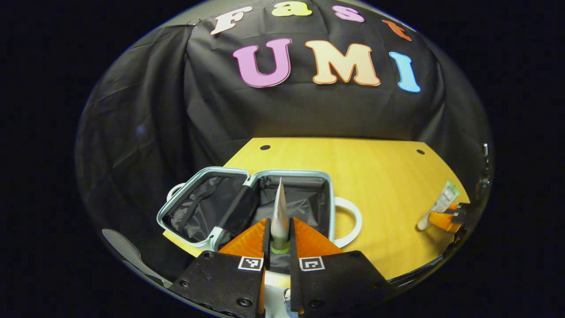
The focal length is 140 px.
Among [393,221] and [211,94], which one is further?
[211,94]

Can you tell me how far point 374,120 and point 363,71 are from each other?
0.303 metres

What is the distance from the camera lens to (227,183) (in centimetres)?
41.2

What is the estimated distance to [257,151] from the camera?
2.330ft

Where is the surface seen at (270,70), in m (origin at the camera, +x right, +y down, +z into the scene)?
(-0.055, -0.499, 0.553)

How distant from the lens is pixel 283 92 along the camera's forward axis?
2.048ft

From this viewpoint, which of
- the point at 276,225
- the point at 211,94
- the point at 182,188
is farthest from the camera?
the point at 211,94

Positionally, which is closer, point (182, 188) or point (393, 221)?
point (393, 221)

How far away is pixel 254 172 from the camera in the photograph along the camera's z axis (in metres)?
0.551

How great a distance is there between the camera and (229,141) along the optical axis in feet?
2.914

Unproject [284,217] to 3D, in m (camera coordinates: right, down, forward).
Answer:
(0.002, 0.052, 0.106)

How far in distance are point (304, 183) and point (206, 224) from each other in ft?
0.919

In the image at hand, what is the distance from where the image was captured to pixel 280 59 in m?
0.500

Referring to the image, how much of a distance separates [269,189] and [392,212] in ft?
1.240

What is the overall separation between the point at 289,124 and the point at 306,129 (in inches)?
3.84

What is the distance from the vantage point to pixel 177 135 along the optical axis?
0.659 m

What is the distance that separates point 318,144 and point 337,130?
0.478ft

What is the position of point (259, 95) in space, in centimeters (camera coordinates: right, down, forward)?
(-11.6, -39.0, 65.9)

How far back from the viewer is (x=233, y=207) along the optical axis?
0.281 metres

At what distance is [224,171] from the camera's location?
45.2cm

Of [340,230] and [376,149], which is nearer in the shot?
[340,230]

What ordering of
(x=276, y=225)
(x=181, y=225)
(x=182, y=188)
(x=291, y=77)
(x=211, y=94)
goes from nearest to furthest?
(x=276, y=225), (x=181, y=225), (x=182, y=188), (x=291, y=77), (x=211, y=94)

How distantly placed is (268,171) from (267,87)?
1.652 ft
